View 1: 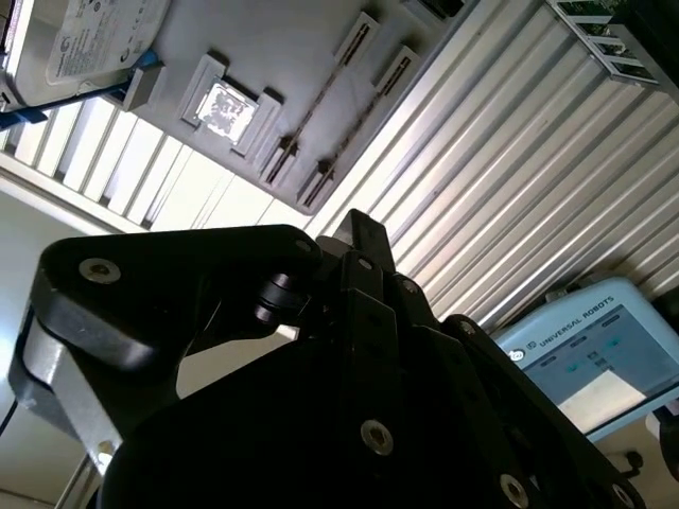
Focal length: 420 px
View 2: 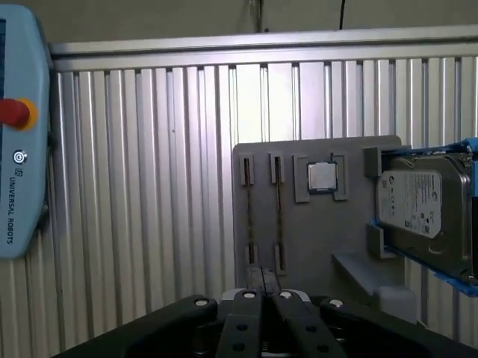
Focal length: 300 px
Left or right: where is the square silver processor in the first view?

left

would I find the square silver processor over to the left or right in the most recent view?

right

